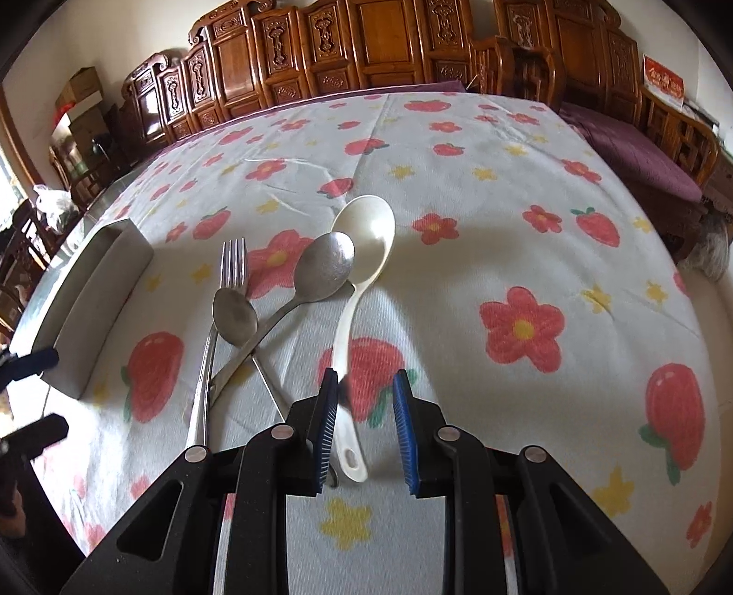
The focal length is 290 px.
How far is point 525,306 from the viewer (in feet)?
0.510

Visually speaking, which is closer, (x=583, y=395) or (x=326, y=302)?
(x=583, y=395)

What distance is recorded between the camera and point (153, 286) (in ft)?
0.759

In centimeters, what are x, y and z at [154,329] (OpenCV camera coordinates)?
(-18.2, 2.6, 19.6)

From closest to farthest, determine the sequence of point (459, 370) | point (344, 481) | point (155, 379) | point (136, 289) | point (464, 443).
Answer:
point (464, 443) < point (344, 481) < point (459, 370) < point (155, 379) < point (136, 289)

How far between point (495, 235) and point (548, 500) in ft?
0.602

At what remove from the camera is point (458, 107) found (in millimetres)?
379

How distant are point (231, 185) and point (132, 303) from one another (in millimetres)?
190

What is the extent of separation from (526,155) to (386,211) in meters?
0.221

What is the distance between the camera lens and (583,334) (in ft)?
0.449

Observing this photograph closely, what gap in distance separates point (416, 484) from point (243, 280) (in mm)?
185

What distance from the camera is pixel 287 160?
12.89 inches

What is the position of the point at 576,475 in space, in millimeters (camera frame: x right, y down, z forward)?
(106, 88, 93)

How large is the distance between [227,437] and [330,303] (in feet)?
0.346

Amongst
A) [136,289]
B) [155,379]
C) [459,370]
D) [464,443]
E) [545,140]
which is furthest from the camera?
[545,140]

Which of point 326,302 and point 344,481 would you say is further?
point 326,302

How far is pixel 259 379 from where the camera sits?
0.512ft

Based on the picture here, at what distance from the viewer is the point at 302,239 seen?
22.3 centimetres

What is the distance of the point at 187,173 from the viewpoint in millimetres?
415

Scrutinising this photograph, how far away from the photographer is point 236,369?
160mm

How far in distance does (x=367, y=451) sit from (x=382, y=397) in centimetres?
2.9

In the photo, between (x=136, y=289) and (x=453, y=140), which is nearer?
(x=136, y=289)

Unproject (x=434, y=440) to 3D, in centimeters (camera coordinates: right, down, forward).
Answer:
(2.0, 4.2, 7.5)
